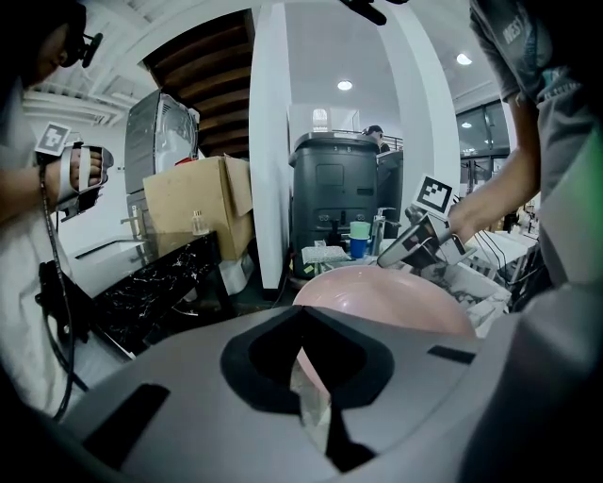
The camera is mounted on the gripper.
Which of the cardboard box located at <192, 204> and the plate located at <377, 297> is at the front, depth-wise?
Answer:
plate
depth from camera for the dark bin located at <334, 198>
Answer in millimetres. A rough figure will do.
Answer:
804
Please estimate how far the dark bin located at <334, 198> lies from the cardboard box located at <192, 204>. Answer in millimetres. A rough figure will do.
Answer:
727
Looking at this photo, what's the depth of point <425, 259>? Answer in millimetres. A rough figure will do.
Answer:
209
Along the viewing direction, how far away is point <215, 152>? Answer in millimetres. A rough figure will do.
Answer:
1953
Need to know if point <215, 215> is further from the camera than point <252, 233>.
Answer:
no
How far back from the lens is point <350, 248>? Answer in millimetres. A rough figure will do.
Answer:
491
